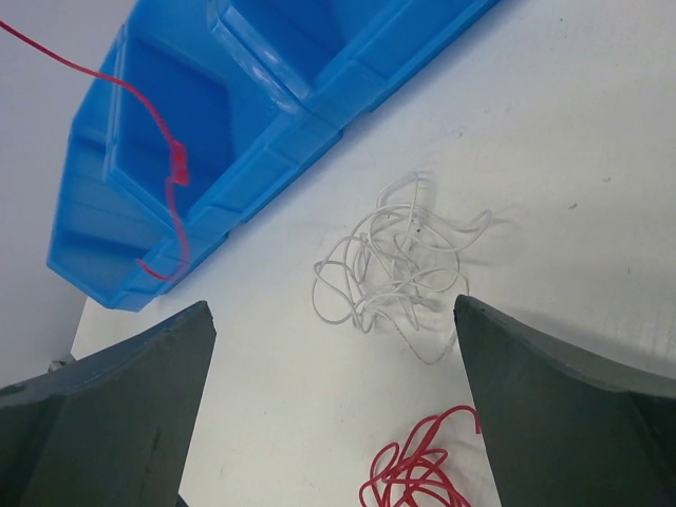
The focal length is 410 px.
(1) fingertips—the blue divided bin at pixel [341, 55] distance? I need it in cm. Leave out the unit.
Solution: 15.9
(2) What is the Euclidean distance from the gripper fingertips to the small red coil at pixel [402, 470]? I need it in cm. Leave out the unit.
Solution: 9.6
